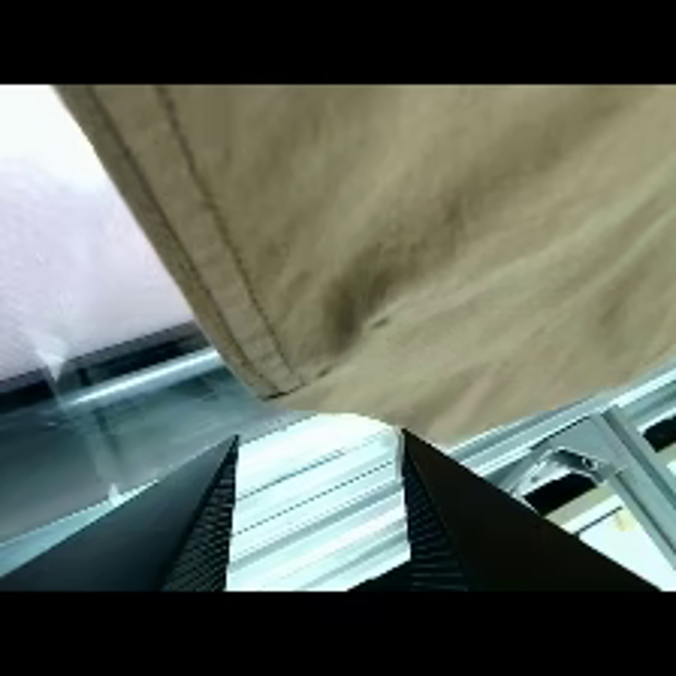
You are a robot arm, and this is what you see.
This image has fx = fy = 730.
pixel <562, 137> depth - 15.1 centimetres
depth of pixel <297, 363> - 17.6 centimetres
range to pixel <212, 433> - 19.9 centimetres
